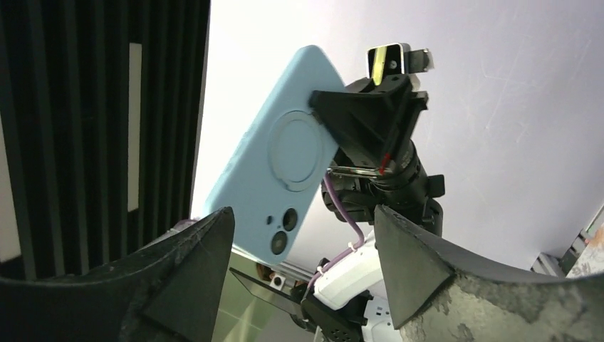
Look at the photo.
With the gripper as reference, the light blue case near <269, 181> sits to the left.
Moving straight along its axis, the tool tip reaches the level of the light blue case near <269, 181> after 0.041 m.
